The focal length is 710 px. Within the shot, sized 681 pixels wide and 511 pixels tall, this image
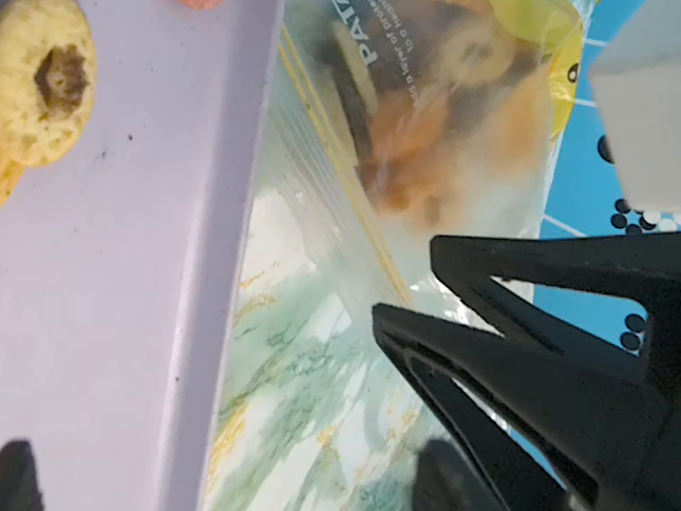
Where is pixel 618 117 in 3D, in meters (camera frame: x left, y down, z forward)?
(-0.043, -0.022, 0.122)

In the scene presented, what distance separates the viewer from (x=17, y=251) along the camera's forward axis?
0.144 metres

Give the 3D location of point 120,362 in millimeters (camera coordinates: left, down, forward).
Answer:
(59, 26, 192)

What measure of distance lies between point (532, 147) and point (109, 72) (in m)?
0.215

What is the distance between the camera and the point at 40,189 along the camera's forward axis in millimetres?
144

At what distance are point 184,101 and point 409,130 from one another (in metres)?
0.099

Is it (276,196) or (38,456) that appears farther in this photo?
(276,196)

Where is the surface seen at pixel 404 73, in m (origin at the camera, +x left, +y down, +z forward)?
(-0.021, -0.058, 0.240)

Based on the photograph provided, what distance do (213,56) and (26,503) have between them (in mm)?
116

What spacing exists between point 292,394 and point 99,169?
0.169m

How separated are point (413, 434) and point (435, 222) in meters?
0.260

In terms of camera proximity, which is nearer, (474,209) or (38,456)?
(38,456)

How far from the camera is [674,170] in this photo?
0.398ft

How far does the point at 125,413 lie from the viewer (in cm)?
20.4

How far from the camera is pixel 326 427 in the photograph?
35.8 centimetres

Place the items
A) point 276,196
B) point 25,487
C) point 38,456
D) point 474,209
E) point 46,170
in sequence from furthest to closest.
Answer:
1. point 474,209
2. point 276,196
3. point 38,456
4. point 46,170
5. point 25,487

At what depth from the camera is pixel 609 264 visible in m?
0.202

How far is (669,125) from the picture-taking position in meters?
0.117

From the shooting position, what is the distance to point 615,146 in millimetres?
125

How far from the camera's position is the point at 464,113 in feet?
0.891

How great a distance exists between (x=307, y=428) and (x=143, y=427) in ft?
0.429

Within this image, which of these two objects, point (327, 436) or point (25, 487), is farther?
point (327, 436)

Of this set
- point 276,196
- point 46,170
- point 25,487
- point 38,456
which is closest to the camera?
point 25,487
